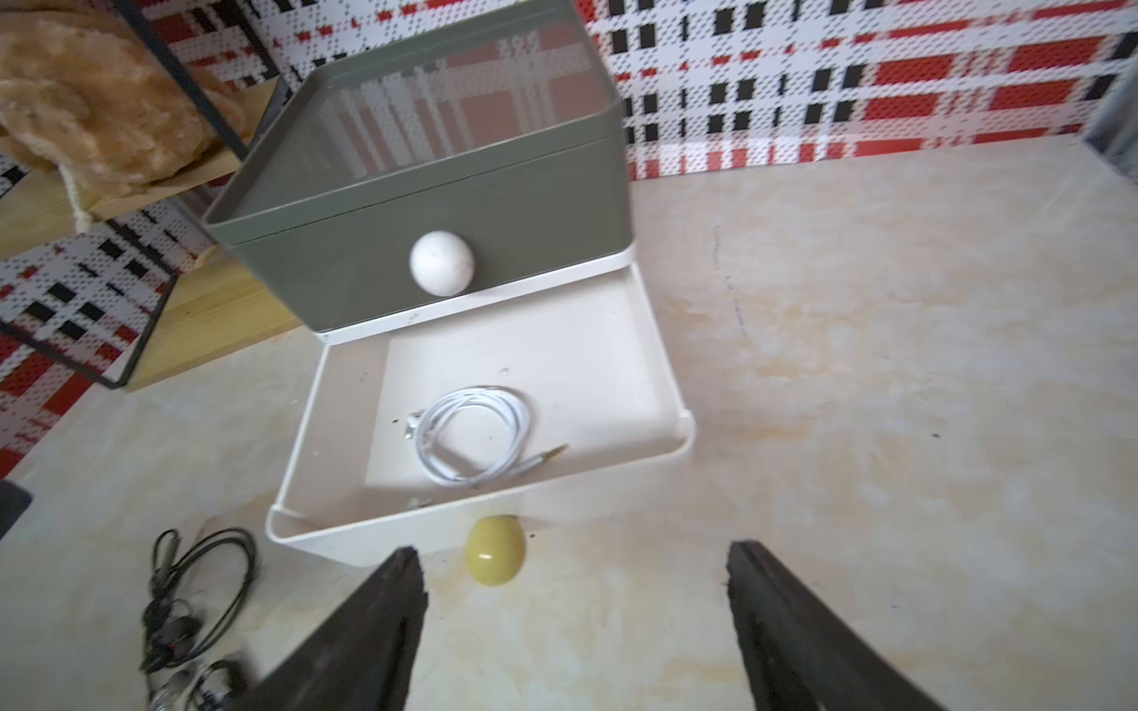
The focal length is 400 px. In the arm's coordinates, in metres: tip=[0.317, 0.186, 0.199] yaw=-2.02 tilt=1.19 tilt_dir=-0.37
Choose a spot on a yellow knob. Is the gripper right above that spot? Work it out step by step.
Yellow knob: pixel (495, 544)
Going straight down, the gripper lands at: (641, 664)
Error right in the image ~ -0.052 m
Error up in the image ~ 0.033 m
Image right, in the arm's axes = (cos(yaw), sin(yaw)) = (cos(-2.02), sin(-2.02)) = (-0.434, -0.901)
Image up, in the arm's axes = (-sin(yaw), cos(yaw)) = (0.901, -0.434)
Move = error right * image right + error up * image up = -0.052 * (-0.434, -0.901) + 0.033 * (0.901, -0.434) = (0.052, 0.033) m
Goal = tip + move = (0.317, 0.186) + (0.052, 0.033) = (0.369, 0.219) m
Distance to move = sqrt(0.052**2 + 0.033**2) = 0.062 m
Lined up (within 0.02 m)? 0.062 >= 0.02, so no
